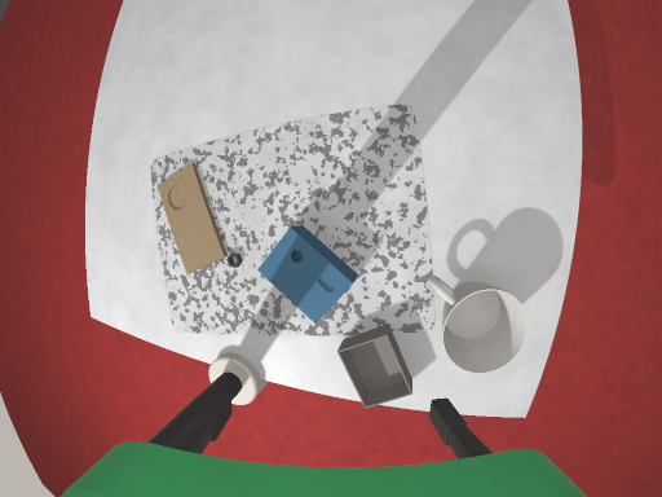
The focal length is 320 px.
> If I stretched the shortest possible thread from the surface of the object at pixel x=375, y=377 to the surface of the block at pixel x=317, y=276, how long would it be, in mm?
46 mm
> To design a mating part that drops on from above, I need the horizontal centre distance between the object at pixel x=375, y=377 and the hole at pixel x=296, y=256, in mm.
180 mm
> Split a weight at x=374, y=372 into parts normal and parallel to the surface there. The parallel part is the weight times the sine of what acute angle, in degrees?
0°
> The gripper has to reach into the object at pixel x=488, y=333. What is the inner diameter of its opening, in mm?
97 mm
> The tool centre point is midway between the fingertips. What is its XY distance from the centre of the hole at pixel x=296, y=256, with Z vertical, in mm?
104 mm
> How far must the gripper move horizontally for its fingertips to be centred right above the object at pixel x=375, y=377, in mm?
120 mm
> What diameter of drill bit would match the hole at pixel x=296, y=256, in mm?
15 mm
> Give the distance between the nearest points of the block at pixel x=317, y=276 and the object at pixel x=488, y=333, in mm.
87 mm
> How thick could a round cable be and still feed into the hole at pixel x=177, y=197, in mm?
40 mm
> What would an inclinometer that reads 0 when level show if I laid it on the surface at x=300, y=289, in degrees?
0°
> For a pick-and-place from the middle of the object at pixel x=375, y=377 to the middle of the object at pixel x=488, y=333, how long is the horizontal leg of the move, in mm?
146 mm
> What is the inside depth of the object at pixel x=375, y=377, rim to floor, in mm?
38 mm
